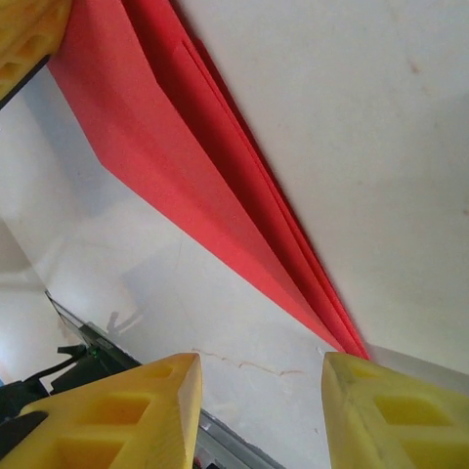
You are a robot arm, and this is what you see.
The approach depth from the fingertips to the red paper sheet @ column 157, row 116 is about 0.05 m.
Aligning the claw with the red paper sheet in the gripper frame takes 0.03 m left and 0.05 m up.
